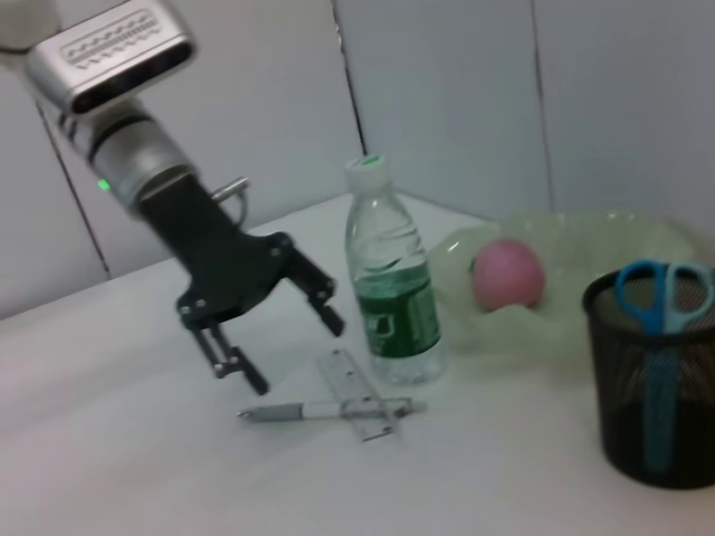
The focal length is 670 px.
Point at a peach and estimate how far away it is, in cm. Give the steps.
Location: (508, 274)
Endpoints: (471, 277), (543, 270)
Size in pixels = √((543 - 471)² + (277 - 270)²) = 72 px
True size ≈ 6.2 cm
Distance from the camera = focal length · true size / size in pixels = 670 · 6.2 / 72 = 57.7 cm
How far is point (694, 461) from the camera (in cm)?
37.5
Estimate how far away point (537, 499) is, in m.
0.400
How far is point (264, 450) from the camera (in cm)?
49.7
